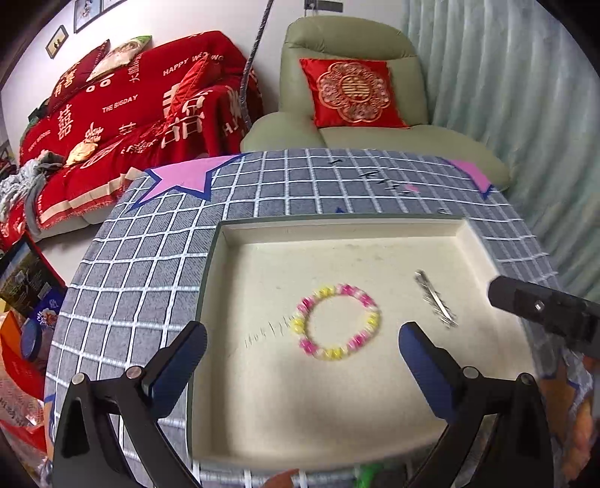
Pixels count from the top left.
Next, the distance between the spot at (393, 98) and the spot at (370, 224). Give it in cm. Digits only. 93.6
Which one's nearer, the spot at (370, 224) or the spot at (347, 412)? spot at (347, 412)
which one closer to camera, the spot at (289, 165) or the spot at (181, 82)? spot at (289, 165)
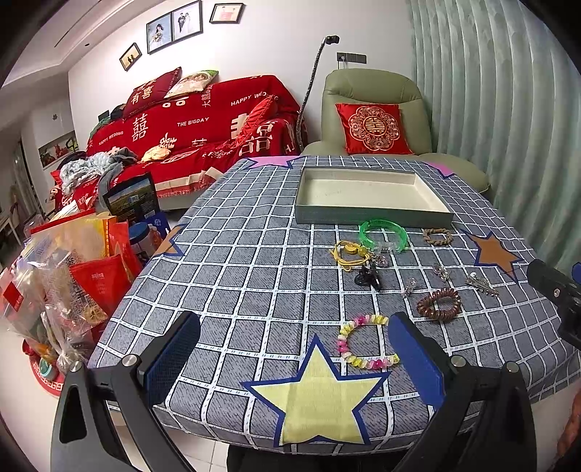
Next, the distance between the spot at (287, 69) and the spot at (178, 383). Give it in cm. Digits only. 209.4
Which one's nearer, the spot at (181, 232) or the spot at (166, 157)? spot at (181, 232)
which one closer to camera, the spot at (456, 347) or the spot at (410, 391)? spot at (410, 391)
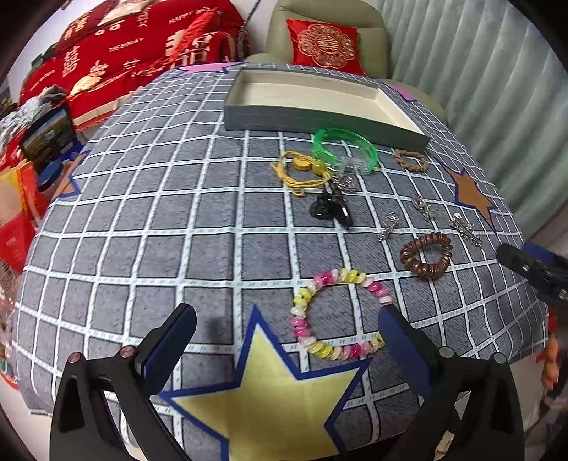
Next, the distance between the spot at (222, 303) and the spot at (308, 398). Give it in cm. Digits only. 8.0
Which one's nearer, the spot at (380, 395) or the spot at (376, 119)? spot at (380, 395)
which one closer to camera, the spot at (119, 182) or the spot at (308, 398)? spot at (308, 398)
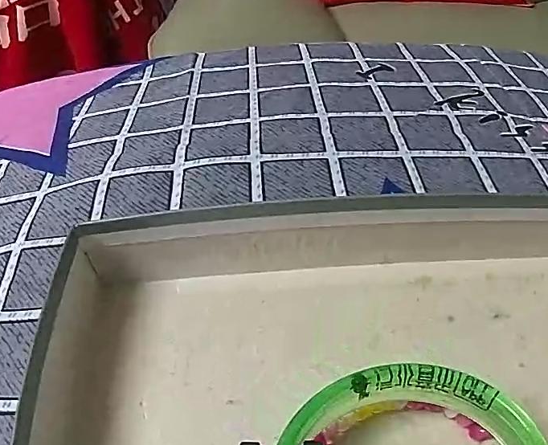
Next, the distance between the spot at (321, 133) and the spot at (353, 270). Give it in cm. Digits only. 10.6
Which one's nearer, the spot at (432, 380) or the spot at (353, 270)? spot at (432, 380)
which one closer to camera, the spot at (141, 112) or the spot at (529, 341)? spot at (529, 341)
